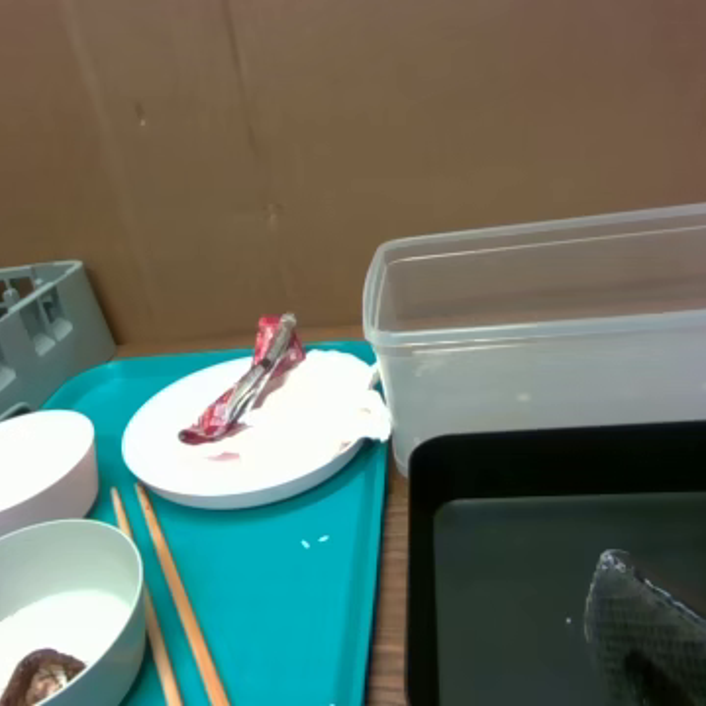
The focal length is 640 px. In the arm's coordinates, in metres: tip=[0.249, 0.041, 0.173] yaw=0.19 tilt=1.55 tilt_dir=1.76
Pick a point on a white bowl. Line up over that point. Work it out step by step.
White bowl: pixel (8, 481)
Spot straight below the gripper: below the picture
Error right in the picture ≈ -0.227 m
Error up in the picture ≈ 0.291 m
Picture right, in the arm's axes = (cos(yaw), sin(yaw)) = (cos(0.19), sin(0.19)) = (0.982, 0.189)
Picture up, in the arm's axes = (-sin(yaw), cos(yaw)) = (-0.189, 0.982)
Move = error right · picture right + error up · picture up = -0.227 · (0.982, 0.189) + 0.291 · (-0.189, 0.982) = (-0.278, 0.243) m
Target = tip + move = (0.249, 0.041) + (-0.278, 0.243) = (-0.029, 0.284) m
Length of the move = √((-0.278)² + 0.243²) = 0.369 m
Lined up before moving (within 0.02 m)? 0.369 ≥ 0.02, so no
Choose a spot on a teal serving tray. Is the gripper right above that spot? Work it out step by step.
Teal serving tray: pixel (275, 559)
Spot straight below the gripper: below the picture
Error right in the picture ≈ -0.038 m
Error up in the picture ≈ 0.202 m
Picture right, in the arm's axes = (cos(yaw), sin(yaw)) = (cos(0.19), sin(0.19)) = (0.982, 0.189)
Picture up, in the arm's axes = (-sin(yaw), cos(yaw)) = (-0.189, 0.982)
Move = error right · picture right + error up · picture up = -0.038 · (0.982, 0.189) + 0.202 · (-0.189, 0.982) = (-0.075, 0.191) m
Target = tip + move = (0.249, 0.041) + (-0.075, 0.191) = (0.174, 0.232) m
Length of the move = √((-0.075)² + 0.191²) = 0.205 m
Lined up (within 0.02 m)? 0.205 ≥ 0.02, so no
